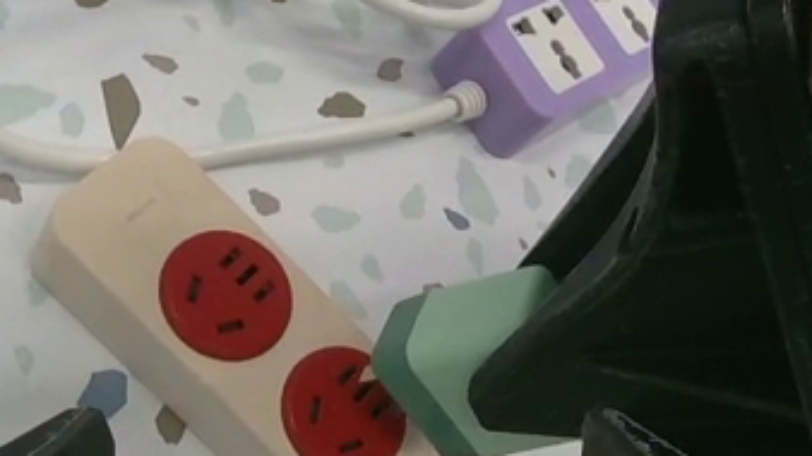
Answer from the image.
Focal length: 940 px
With the camera turning leftward, would whatever is at the centre of the current view leave the shot later or earlier than the purple power strip at x=563, y=46? -> later
From the camera's view, which side of the purple power strip at x=563, y=46 should I push, right or left, to slide it away from the beige power strip at x=157, y=262? -> left
Sorting by position in the frame with the lowest in the image listed first, which of the purple power strip at x=563, y=46 or the beige power strip at x=157, y=262 comes first? -> the beige power strip
